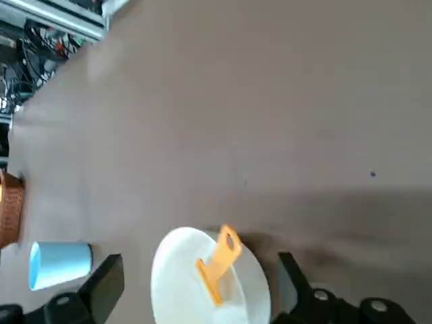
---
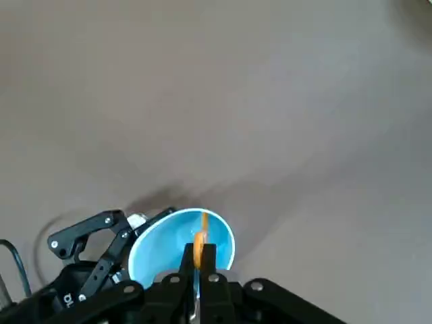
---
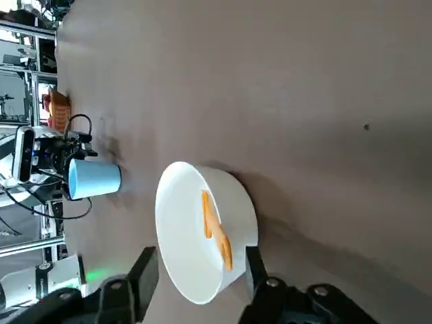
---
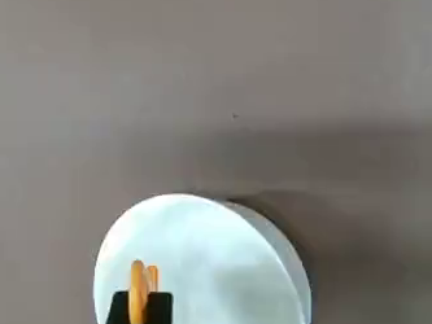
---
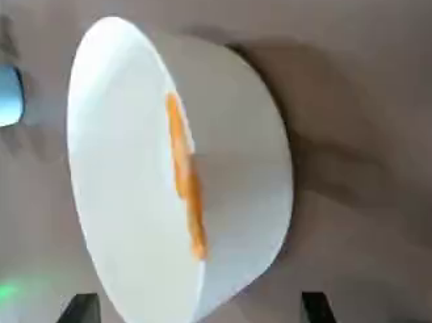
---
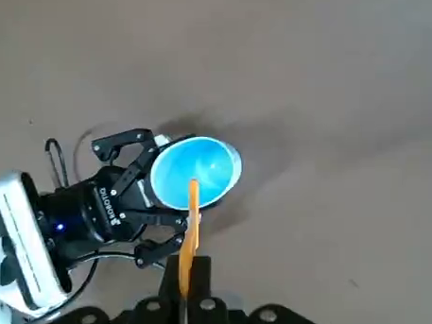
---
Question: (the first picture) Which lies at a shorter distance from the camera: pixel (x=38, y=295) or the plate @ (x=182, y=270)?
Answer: The plate @ (x=182, y=270)

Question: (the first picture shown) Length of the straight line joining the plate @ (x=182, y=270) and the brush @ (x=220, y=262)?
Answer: 2.4 inches

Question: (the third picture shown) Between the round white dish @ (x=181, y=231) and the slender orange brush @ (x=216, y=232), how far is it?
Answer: 4.0 inches

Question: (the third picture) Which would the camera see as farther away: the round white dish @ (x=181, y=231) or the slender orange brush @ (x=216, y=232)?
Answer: The round white dish

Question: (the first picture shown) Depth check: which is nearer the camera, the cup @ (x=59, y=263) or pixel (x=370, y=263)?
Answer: Pixel (x=370, y=263)

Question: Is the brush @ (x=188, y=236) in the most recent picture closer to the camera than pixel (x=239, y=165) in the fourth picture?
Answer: Yes

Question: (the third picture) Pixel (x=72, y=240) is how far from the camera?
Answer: 49.1 inches

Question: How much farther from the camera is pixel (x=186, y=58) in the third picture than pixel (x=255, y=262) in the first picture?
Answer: 3.4 inches

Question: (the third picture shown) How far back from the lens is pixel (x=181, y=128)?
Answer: 12.4 inches

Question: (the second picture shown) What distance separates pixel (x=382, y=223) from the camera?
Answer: 10.2 inches

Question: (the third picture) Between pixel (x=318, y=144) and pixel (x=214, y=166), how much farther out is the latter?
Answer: 3.7 inches

